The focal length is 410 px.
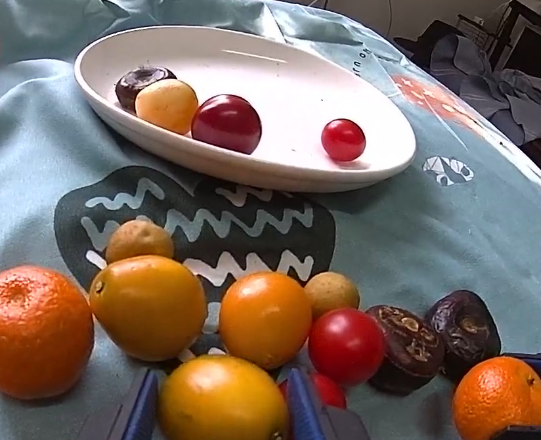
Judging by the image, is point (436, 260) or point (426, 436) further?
point (436, 260)

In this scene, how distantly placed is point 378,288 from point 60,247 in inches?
6.15

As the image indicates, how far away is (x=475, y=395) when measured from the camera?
127mm

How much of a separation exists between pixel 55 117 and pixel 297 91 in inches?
8.65

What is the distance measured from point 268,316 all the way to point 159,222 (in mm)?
79

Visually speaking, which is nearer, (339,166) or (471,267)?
(471,267)

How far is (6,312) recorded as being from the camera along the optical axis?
0.323 feet

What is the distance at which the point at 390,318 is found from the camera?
0.167 metres

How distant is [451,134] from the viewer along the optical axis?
400 millimetres

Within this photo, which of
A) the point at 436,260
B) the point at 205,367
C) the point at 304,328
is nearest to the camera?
the point at 205,367

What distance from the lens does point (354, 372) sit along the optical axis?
0.133 metres

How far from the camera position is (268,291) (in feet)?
0.479

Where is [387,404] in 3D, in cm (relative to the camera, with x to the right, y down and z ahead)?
(5.2, 7.6, 15.5)

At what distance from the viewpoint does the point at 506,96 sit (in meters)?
1.061

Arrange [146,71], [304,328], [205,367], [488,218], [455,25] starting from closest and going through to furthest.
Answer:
[205,367] → [304,328] → [146,71] → [488,218] → [455,25]

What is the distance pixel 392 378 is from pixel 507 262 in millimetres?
176

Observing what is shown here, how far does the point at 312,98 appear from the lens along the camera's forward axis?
14.33 inches

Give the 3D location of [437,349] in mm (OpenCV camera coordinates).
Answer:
(74, 53, 158)

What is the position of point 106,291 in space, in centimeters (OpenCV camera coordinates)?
(-5.3, 2.3, 12.3)

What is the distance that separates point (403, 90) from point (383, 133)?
194 mm

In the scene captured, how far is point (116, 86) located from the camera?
0.255m

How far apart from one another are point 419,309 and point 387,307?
0.114 feet

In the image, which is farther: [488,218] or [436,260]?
[488,218]
